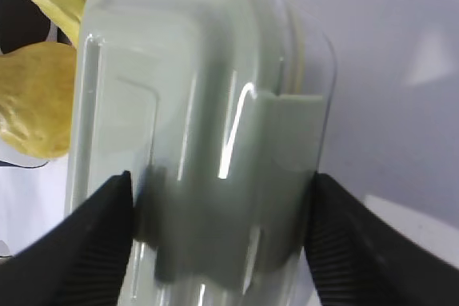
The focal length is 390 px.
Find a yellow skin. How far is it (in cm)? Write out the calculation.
Location: (21, 89)
Endpoints: (19, 49), (19, 151)
Size in the image = 151 - 49 = 102 px
True size: about 6.2 cm
Depth = focal length * true size / size in the image = 390 * 6.2 / 102 = 23.7 cm
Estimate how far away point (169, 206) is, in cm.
10.5
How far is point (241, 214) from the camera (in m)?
0.095
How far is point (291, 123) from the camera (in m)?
0.093
